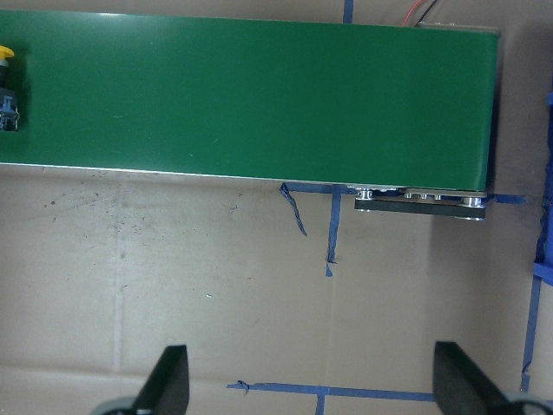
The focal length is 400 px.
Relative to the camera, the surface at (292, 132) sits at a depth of 38.8 centimetres.
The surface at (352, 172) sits 38.8 centimetres from the camera.
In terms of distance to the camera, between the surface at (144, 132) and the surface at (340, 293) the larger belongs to the surface at (340, 293).
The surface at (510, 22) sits 44.0 centimetres from the camera.
